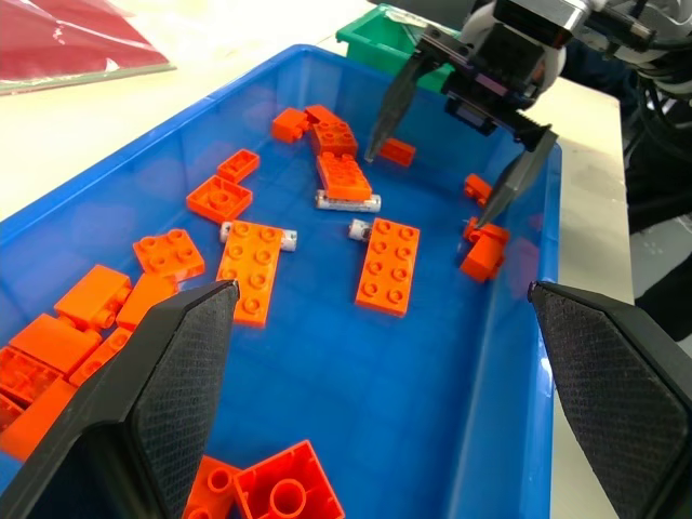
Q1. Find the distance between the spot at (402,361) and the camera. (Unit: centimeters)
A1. About 23.1 cm.

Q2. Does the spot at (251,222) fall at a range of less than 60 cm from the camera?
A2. Yes.

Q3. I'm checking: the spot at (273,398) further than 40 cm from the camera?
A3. No.

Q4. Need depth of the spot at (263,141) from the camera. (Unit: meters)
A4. About 0.343 m.

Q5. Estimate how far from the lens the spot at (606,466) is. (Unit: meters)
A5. About 0.073 m.

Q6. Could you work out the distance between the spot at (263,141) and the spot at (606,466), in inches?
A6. About 12.7 in.

